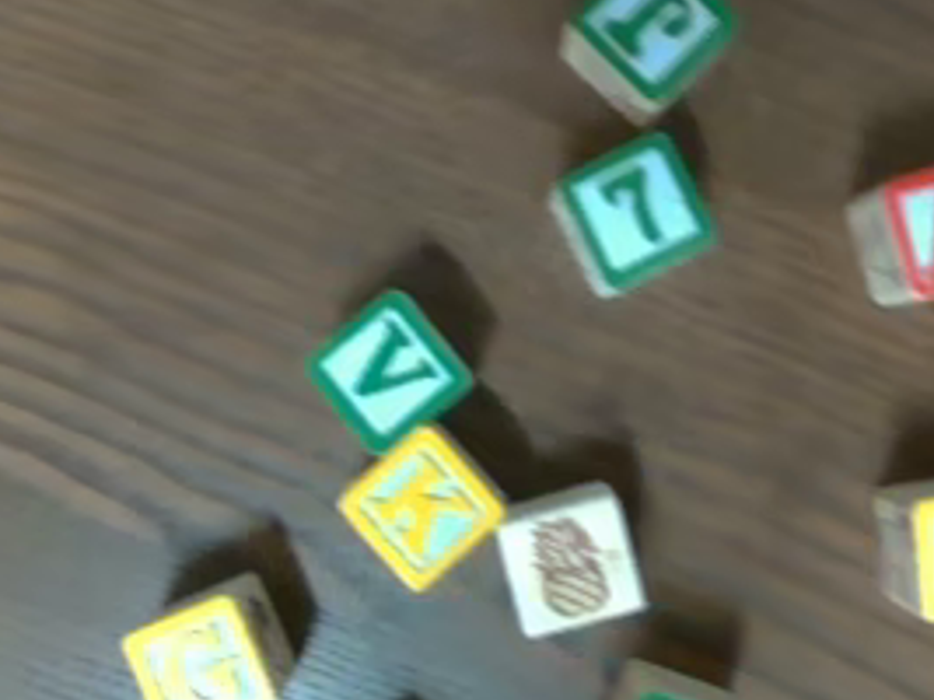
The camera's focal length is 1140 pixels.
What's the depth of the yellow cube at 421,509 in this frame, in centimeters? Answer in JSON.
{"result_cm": 27.9}
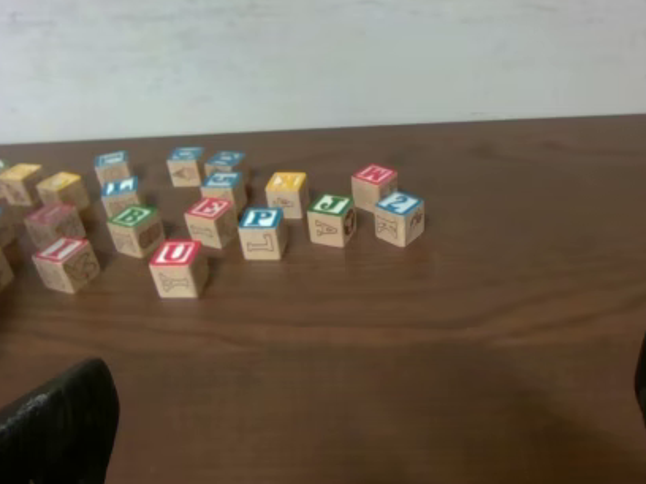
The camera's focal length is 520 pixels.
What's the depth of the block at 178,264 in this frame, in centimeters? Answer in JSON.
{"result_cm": 35.9}
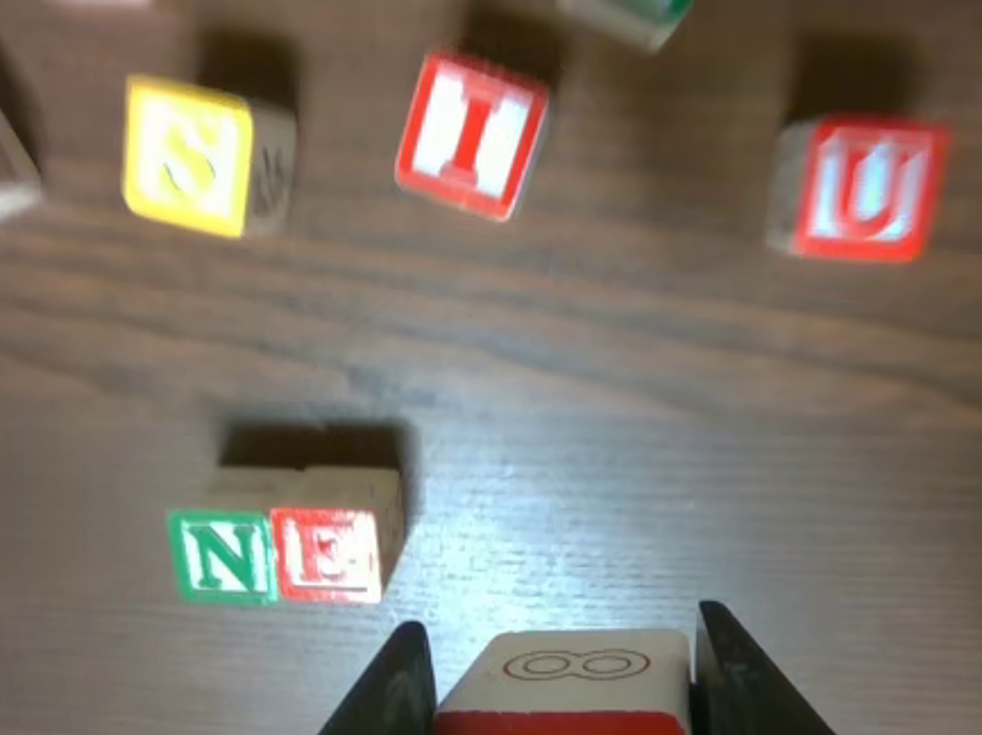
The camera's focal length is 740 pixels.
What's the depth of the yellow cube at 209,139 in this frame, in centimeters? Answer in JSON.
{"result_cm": 17.4}
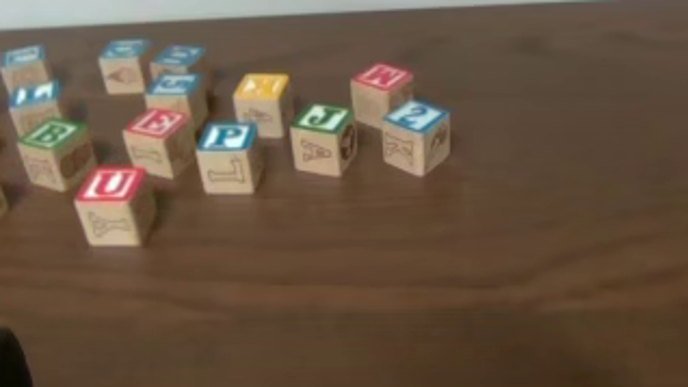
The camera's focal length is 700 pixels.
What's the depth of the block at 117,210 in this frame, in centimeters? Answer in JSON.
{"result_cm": 36.1}
